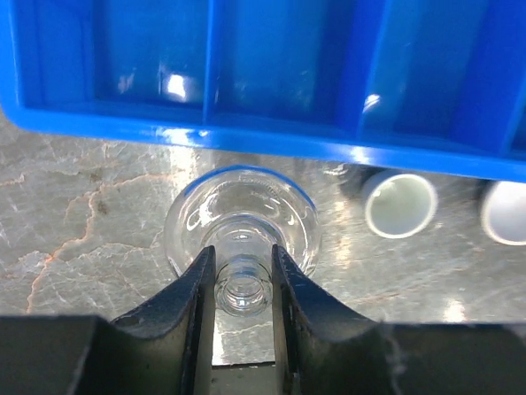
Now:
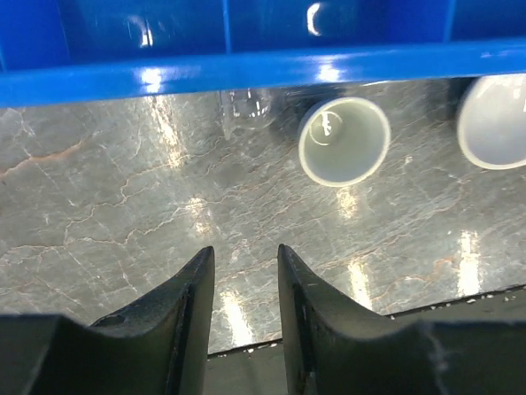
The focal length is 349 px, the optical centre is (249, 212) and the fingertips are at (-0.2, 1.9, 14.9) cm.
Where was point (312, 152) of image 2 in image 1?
[373, 208]
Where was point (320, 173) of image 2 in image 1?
[378, 225]
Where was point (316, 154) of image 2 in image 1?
[375, 210]
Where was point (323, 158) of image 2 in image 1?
[380, 214]
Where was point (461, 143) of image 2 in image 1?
[483, 219]
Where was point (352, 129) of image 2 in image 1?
[405, 196]
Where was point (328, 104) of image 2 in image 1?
[395, 176]
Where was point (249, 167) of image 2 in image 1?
[315, 210]
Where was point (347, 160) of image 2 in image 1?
[398, 219]
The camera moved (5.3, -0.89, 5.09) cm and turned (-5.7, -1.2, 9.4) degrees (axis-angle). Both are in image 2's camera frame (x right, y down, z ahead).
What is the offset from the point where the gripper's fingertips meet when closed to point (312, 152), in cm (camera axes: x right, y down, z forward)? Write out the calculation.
Match in image 1: (373, 208)
Lens distortion: small
With the camera's turn undone = (373, 208) rotated by (5.7, 1.2, -9.4) degrees = (377, 152)
Parallax in x = 377 − 312 = 65 px
Pixels from centre = 377 − 249 = 128 px
Depth = (focal length × move right − pixels from centre × move ahead) / parallax = (349 × 5.3 − 128 × 5.09) / 65 = (1849.7 − 651.52) / 65 = 1198.18 / 65 = 18.4 cm
Right of the camera = (x − centre x) × depth / focal length = (312 − 249) × 18.4 / 349 = 3.3 cm
Down from the camera = (y − centre y) × depth / focal length = (152 − 212) × 18.4 / 349 = -3.2 cm
From the fingertips = (right, down, depth) − fingertips = (3.3, -3.2, 18.4) − (-0.2, 1.9, 14.9) = (3.5, -5.1, 3.5) cm
Between the fingers? no
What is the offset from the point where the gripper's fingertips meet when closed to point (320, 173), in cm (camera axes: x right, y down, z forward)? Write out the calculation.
Match in image 1: (378, 225)
Lens distortion: small
With the camera's turn undone = (378, 225) rotated by (5.7, 1.2, -9.4) degrees = (384, 168)
Parallax in x = 384 − 320 = 64 px
Pixels from centre = 384 − 249 = 135 px
Depth = (focal length × move right − pixels from centre × move ahead) / parallax = (349 × 5.3 − 135 × 5.09) / 64 = (1849.7 − 687.15) / 64 = 1162.55 / 64 = 18.2 cm
Right of the camera = (x − centre x) × depth / focal length = (320 − 249) × 18.2 / 349 = 3.7 cm
Down from the camera = (y − centre y) × depth / focal length = (173 − 212) × 18.2 / 349 = -2.0 cm
From the fingertips = (right, down, depth) − fingertips = (3.7, -2.0, 18.2) − (-0.2, 1.9, 14.9) = (3.9, -3.9, 3.3) cm
Between the fingers? no
